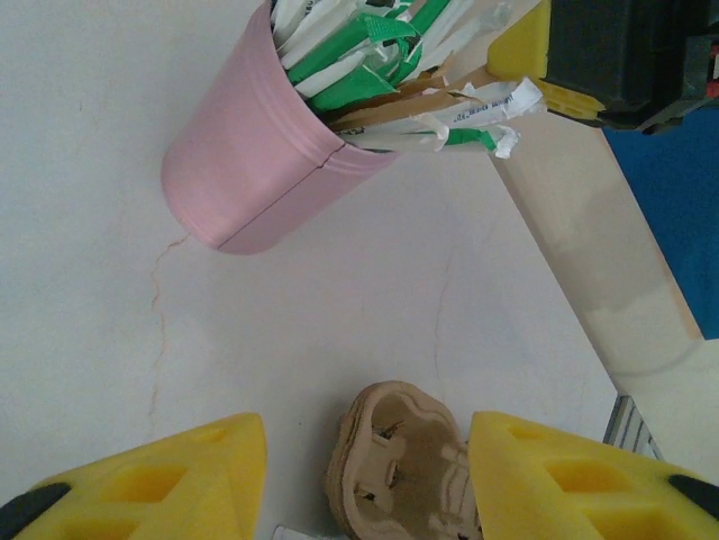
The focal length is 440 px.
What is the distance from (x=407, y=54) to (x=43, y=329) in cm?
23.5

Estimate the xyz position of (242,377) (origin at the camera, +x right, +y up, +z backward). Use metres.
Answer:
(-0.081, -0.074, -0.301)

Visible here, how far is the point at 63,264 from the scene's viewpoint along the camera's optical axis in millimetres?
254

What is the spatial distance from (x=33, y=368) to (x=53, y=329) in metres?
0.02

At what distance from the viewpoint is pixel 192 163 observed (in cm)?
26.8

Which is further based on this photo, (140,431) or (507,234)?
(507,234)

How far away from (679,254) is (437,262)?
0.33 m

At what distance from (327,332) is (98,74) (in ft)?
0.80

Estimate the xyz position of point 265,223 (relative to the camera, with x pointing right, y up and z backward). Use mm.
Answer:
(-60, 29, -280)

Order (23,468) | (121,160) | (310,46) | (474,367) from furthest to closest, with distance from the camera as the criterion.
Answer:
(474,367) → (121,160) → (23,468) → (310,46)

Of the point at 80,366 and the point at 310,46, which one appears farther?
the point at 80,366

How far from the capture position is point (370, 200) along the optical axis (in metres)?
0.43

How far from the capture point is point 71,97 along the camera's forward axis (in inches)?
11.11

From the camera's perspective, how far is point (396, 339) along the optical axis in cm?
40.2

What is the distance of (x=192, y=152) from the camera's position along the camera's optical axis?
0.26m

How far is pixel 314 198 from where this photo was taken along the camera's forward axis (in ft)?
0.83

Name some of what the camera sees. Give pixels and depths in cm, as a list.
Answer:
- cardboard carrier (393, 432): 34.1 cm

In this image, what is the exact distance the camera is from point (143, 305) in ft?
0.90
